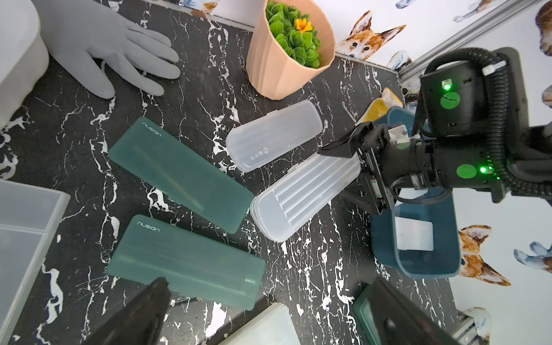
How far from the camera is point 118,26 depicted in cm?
28.7

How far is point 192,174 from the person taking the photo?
0.30 meters

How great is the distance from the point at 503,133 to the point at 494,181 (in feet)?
0.14

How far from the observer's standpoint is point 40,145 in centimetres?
24.4

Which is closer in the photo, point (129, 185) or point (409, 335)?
point (409, 335)

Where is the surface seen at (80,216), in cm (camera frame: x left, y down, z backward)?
(24.0, 5.0, -24.9)

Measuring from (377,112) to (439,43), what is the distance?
298 mm

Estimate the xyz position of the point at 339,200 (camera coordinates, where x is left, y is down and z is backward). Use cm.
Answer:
(-13.9, 5.6, -45.6)

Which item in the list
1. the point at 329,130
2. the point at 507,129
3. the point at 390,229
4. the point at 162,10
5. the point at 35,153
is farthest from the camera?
the point at 329,130

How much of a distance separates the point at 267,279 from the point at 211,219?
0.14m

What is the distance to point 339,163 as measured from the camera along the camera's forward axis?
0.34 metres

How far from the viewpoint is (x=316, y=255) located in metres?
0.40

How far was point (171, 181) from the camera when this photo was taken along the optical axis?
0.929 feet

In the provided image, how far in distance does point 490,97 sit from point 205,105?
1.154ft

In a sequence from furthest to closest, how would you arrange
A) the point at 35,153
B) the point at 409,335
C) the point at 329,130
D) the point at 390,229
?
the point at 329,130
the point at 390,229
the point at 35,153
the point at 409,335

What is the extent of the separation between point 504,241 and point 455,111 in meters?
0.60

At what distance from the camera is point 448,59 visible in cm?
19.2

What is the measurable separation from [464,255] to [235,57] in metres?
0.80

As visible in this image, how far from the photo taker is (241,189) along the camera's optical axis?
0.33 meters

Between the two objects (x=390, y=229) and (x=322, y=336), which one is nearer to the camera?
(x=322, y=336)

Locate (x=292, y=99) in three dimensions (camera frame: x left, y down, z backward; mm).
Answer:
(-35, -149, -450)

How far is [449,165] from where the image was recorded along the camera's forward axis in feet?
0.70
